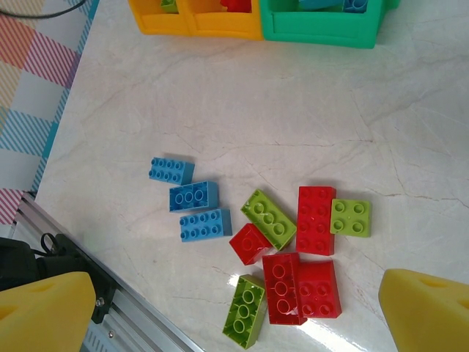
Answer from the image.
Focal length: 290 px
1. Suppose the robot spins its wrist half a turn around the camera's viewing axis. Would the blue brick at pixel <212, 224> then appear right or left of the square lime brick at pixel <350, 215>?
[a] right
[b] left
a
2. Project the centers of the blue brick at pixel <212, 224> and the red lego at pixel <315, 238> onto the image's horizontal axis. Which end of the resulting interval, left or right, comes from the red lego at pixel <315, 238>?
[a] right
[b] left
a
3. If the gripper's shell got scuffed by the red lego at pixel <315, 238>, which side, right or left in the camera's view, would the scuff least likely be on?
[a] right
[b] left
b
